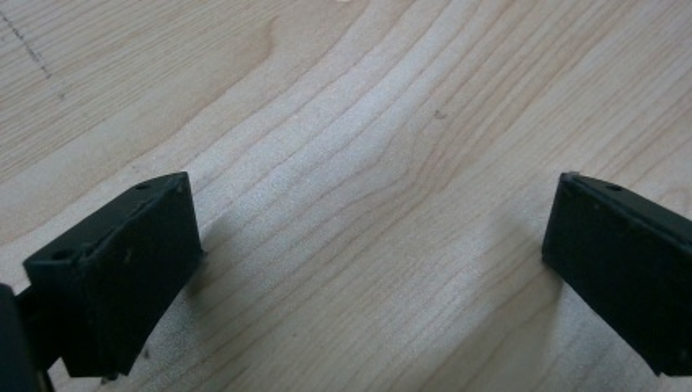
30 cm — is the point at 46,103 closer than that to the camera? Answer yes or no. yes
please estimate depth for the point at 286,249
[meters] ~0.109 m
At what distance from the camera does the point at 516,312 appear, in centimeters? ~10.3 cm
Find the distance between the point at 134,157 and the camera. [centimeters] ~12.0 cm
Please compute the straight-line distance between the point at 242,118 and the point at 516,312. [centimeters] ~10.9 cm
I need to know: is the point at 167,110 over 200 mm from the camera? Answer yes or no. no
